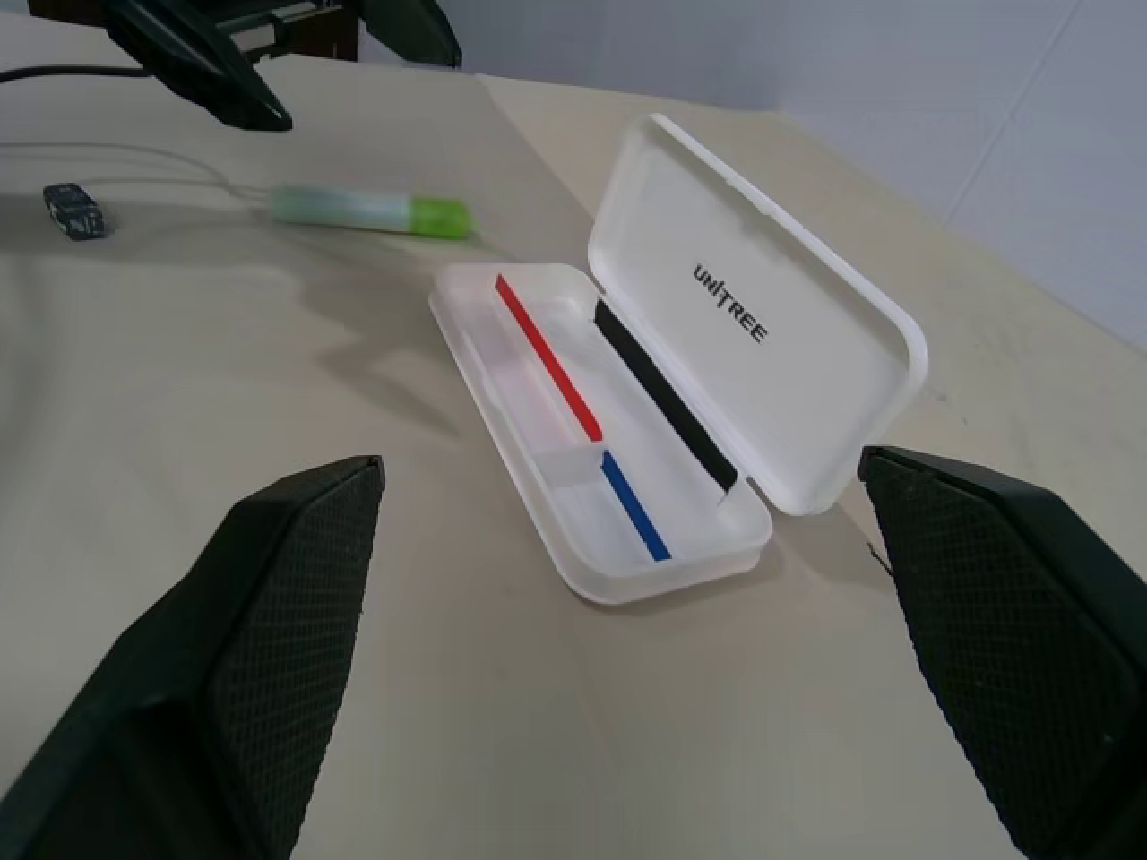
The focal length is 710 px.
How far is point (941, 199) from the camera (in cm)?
75.7
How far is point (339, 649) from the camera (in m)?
0.084
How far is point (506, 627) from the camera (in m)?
0.221
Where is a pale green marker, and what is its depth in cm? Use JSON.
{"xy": [368, 208], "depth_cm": 40.7}
